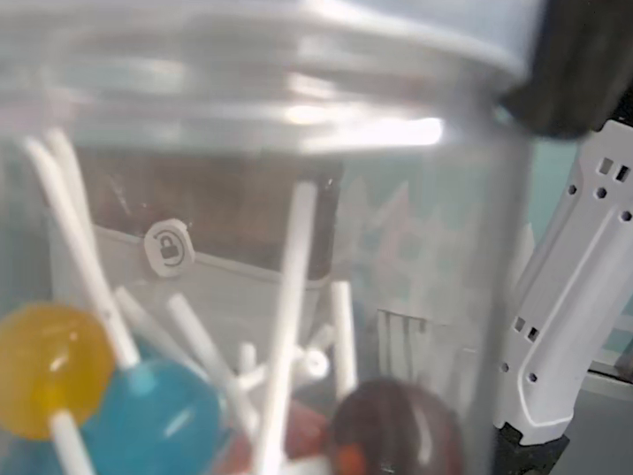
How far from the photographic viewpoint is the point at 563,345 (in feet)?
1.27

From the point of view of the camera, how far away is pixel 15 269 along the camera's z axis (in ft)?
0.18

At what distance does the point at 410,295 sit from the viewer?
6.5 centimetres

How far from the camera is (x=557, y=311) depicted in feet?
1.25

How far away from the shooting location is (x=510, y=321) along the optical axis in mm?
402

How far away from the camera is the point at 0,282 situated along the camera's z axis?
0.06 metres
